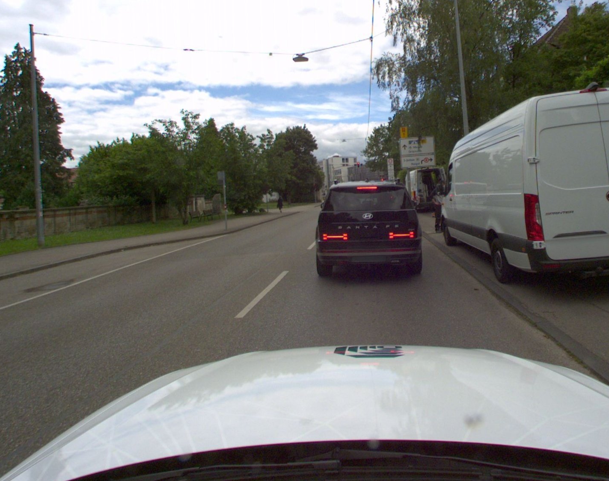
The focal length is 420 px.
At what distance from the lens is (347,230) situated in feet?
22.7

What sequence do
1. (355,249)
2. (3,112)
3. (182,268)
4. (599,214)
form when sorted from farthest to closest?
(3,112)
(182,268)
(355,249)
(599,214)

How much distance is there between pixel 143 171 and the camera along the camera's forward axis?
28345mm

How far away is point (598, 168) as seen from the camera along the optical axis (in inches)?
178

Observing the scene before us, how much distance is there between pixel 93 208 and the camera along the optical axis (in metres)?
26.2

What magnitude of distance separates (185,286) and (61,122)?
5390cm

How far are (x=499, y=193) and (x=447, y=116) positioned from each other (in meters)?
15.3

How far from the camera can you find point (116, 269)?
1153 cm

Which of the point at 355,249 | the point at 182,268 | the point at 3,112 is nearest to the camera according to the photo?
the point at 355,249

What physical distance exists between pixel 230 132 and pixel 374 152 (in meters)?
34.6

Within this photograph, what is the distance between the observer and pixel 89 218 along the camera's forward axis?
25812mm

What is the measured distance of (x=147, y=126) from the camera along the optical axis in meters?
23.5

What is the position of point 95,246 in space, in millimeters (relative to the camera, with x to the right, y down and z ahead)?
(-7522, 114, 16697)

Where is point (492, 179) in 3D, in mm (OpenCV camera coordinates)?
(2952, -926, 6069)

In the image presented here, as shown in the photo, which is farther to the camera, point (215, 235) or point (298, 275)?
point (215, 235)

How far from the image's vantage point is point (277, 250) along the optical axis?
1138 cm

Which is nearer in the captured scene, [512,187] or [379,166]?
[512,187]

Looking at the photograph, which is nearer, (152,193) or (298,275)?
(298,275)

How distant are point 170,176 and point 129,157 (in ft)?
11.7

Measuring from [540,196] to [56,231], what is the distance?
23.8 m

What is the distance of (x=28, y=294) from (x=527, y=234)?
9.04 meters

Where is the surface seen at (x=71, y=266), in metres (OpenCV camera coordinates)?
(-6.26, 0.62, 12.63)

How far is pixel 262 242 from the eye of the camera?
14113mm
